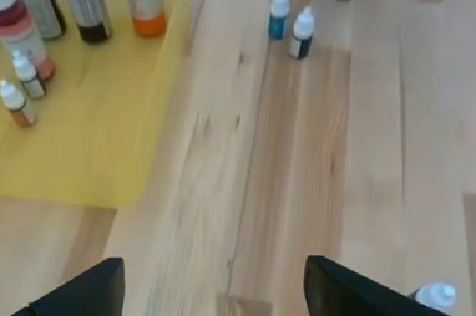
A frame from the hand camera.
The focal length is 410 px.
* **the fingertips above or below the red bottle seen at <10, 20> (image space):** Below
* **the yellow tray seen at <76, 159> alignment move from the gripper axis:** Left 4.1 inches and down 1.1 inches
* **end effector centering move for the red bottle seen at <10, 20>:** Left 6.1 inches and up 3.5 inches
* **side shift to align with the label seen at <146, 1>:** Left 1.7 inches
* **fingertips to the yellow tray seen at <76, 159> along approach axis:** 10.0 inches
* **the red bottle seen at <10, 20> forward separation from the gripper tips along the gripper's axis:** 10.8 inches
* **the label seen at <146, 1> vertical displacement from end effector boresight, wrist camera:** Up 4.3 inches
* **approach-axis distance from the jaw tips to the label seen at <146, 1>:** 13.0 inches
